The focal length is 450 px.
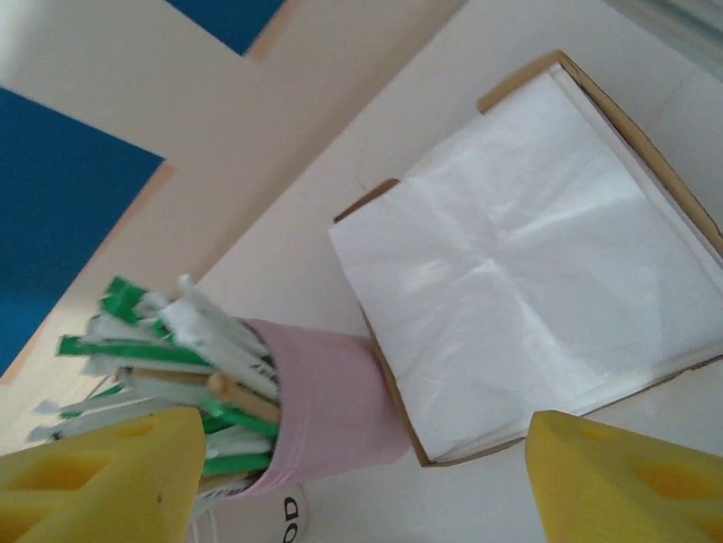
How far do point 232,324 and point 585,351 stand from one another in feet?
0.65

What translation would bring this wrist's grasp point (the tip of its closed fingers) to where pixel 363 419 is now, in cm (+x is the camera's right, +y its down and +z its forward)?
(0.1, 6.2, 19.4)

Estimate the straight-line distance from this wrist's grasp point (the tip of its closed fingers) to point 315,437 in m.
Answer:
0.17

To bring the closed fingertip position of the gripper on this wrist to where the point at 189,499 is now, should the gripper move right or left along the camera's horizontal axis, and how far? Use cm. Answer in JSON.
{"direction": "left", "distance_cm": 3.6}

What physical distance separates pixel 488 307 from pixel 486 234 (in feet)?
0.17

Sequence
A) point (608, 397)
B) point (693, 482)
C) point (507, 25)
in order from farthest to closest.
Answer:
point (507, 25)
point (608, 397)
point (693, 482)

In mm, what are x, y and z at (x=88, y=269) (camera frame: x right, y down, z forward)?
(-303, -2, 493)

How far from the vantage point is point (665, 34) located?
12.69 inches

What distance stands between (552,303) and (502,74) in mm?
217

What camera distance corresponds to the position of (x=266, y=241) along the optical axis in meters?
0.51

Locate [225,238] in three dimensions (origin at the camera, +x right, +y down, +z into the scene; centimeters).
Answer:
(-16.5, -4.1, 54.7)

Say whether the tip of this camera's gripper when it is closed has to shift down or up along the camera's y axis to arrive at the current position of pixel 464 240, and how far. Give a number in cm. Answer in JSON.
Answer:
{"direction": "up", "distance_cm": 5.6}

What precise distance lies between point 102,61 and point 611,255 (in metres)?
0.39

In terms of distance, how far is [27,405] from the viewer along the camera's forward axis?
638mm

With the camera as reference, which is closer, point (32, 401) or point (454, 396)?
point (454, 396)

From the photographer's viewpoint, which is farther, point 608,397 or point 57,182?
point 57,182

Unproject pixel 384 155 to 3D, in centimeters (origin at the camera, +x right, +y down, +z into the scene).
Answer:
(2.5, -11.3, 43.3)

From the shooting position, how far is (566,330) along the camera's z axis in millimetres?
265

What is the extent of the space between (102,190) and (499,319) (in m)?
0.38

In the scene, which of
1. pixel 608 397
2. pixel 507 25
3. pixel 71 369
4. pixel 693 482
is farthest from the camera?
pixel 71 369

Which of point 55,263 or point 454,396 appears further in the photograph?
point 55,263

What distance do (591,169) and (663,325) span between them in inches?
4.06

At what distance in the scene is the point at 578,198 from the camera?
10.96 inches

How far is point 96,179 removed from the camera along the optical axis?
0.41m

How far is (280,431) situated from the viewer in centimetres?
22.9

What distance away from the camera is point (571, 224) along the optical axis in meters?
0.28

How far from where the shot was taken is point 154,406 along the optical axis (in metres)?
0.20
